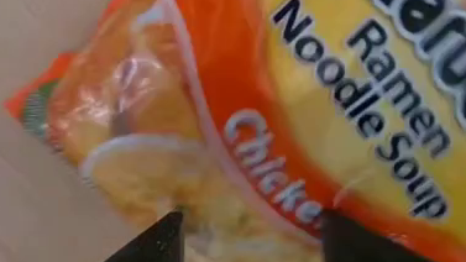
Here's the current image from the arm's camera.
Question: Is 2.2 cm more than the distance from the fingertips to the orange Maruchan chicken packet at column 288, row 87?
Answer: No.

